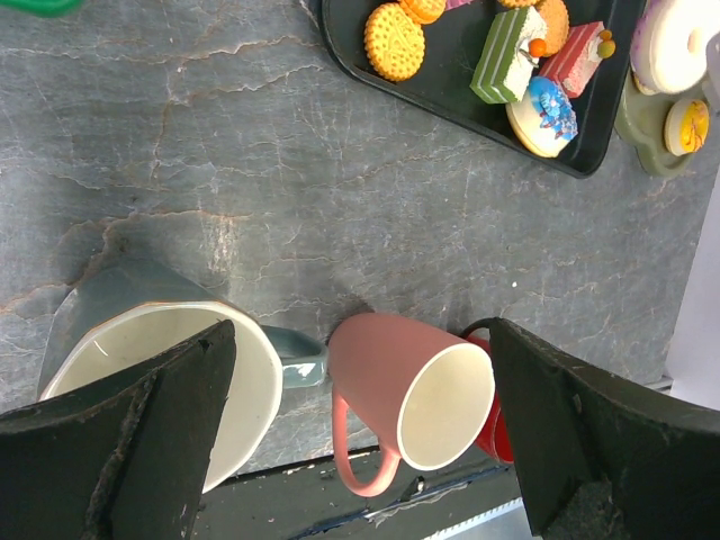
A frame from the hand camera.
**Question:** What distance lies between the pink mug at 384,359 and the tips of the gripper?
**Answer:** roughly 128 millimetres

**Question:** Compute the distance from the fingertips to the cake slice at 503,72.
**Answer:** roughly 272 millimetres

